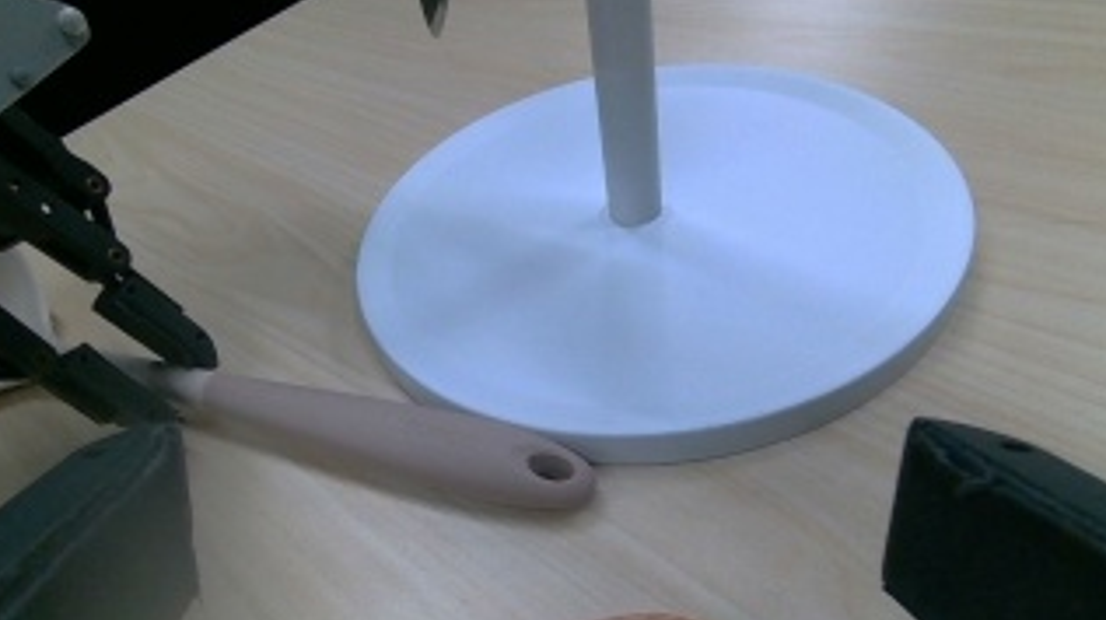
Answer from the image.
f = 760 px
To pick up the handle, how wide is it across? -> I'd say 0.8 inches.
